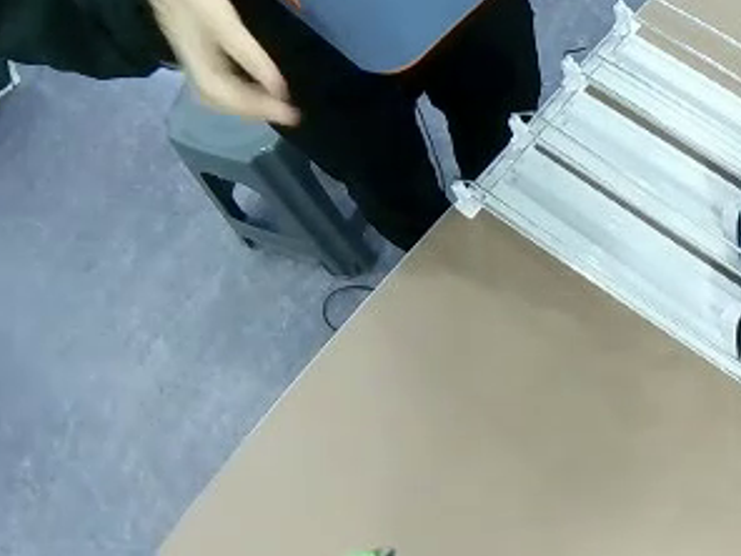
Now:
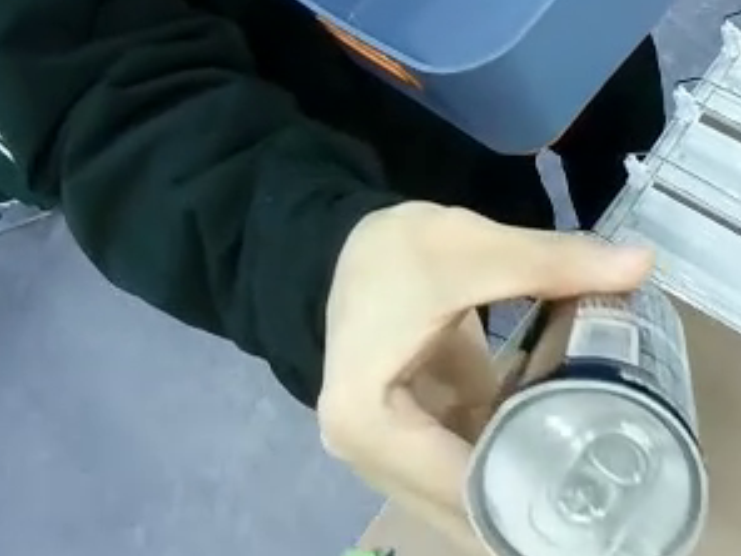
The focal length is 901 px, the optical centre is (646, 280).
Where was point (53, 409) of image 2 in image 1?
out of view
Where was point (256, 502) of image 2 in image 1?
[144, 441]
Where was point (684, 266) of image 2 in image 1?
[552, 220]
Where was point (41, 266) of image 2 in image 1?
out of view
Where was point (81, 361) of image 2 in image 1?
out of view
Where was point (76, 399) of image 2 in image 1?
out of view
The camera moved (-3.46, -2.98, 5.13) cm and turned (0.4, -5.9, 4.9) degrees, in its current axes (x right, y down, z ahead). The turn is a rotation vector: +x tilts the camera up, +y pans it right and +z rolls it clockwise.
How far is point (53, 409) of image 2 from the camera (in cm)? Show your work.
Same point in image 1: out of view, so can't triangulate
Estimated depth ≈ 182.6 cm
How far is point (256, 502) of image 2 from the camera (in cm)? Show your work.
Same point in image 1: (144, 441)
Lens distortion: too large to triangulate
Estimated depth ≈ 166.7 cm
